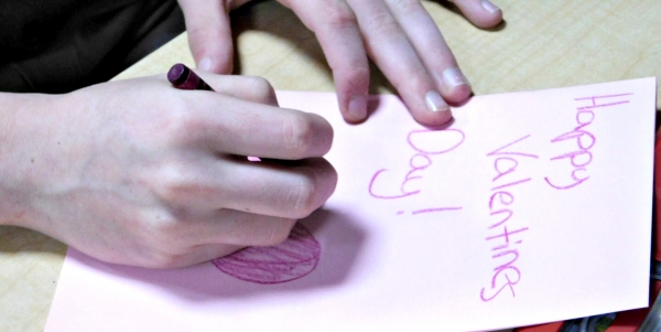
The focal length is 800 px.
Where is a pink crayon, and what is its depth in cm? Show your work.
Pixel: (186, 78)
Edge pixels: (169, 71), (212, 90)
Size in the image = √((212 − 169)² + (90 − 71)²) = 47 px
Real size ≈ 1.5 cm
Depth = focal length × real size / size in the image = 800 × 1.5 / 47 = 25.5 cm
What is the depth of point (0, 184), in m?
0.277
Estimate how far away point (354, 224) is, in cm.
28.4
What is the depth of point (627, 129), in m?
0.294
